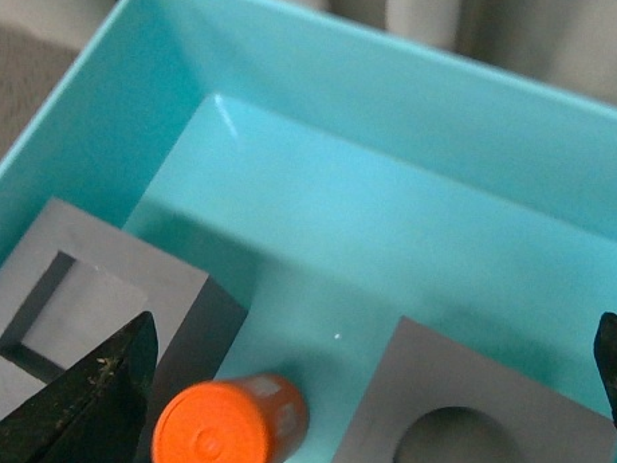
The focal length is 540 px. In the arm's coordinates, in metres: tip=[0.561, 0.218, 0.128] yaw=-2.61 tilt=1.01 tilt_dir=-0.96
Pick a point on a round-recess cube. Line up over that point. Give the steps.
Round-recess cube: pixel (428, 383)
Going straight down, the gripper lands at: (373, 405)
Gap right in the image ≈ 0.021 m
Gap up in the image ≈ 0.008 m
Image right, in the arm's axes = (cos(yaw), sin(yaw)) = (cos(-2.61), sin(-2.61)) = (-0.862, -0.507)
Image up, in the arm's axes = (-sin(yaw), cos(yaw)) = (0.507, -0.862)
Move = gap right × image right + gap up × image up = 0.021 × (-0.862, -0.507) + 0.008 × (0.507, -0.862) = (-0.014, -0.018) m
New position = tip + move = (0.561, 0.218) + (-0.014, -0.018) = (0.547, 0.200) m
Distance to move = √((-0.014)² + (-0.018)²) = 0.023 m
Already lined up (within 0.02 m)? 0.023 ≥ 0.02, so no
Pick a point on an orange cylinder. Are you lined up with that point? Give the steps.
Orange cylinder: pixel (212, 448)
Going straight down, the gripper lands at: (373, 405)
Gap right in the image ≈ -0.060 m
Gap up in the image ≈ -0.016 m
Image right, in the arm's axes = (cos(yaw), sin(yaw)) = (cos(-2.61), sin(-2.61)) = (-0.862, -0.507)
Image up, in the arm's axes = (-sin(yaw), cos(yaw)) = (0.507, -0.862)
Move = gap right × image right + gap up × image up = -0.060 × (-0.862, -0.507) + (-0.016) × (0.507, -0.862) = (0.044, 0.044) m
New position = tip + move = (0.561, 0.218) + (0.044, 0.044) = (0.605, 0.262) m
Distance to move = √(0.044² + 0.044²) = 0.062 m
Lined up (within 0.02 m)? 0.062 ≥ 0.02, so no
